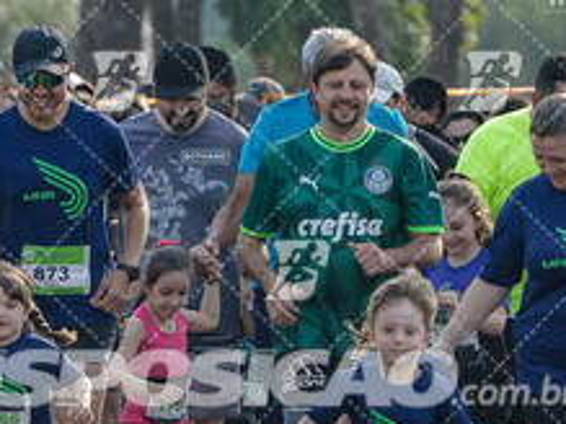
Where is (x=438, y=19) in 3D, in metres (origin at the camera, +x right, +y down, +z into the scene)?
(1.71, -2.13, 31.99)

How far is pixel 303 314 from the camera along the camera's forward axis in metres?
11.8

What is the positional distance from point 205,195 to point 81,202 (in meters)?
1.36

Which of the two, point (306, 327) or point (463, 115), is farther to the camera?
point (463, 115)

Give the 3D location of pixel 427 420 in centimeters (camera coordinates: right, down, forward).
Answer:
(53, 76, 1049)

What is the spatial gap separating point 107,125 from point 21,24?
53.1 metres

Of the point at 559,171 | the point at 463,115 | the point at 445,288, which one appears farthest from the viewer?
the point at 463,115

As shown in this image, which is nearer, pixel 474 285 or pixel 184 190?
pixel 474 285

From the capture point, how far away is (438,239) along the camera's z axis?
458 inches

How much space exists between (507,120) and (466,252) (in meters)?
0.65

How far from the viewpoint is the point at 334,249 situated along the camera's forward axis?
11.7 metres

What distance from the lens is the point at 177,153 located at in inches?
536

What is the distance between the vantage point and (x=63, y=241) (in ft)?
40.4

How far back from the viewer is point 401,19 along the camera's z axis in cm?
3885

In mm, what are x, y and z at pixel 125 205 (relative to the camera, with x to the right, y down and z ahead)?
(-689, -29, 12552)

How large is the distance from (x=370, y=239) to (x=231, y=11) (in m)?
30.1

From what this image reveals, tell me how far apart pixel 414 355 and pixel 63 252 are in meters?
2.33

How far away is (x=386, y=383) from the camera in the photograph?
10.6 metres

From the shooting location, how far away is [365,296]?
38.2 ft

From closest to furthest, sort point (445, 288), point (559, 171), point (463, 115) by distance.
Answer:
point (559, 171), point (445, 288), point (463, 115)

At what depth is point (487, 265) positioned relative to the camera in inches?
449

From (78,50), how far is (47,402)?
40.3 metres

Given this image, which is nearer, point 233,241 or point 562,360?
point 562,360
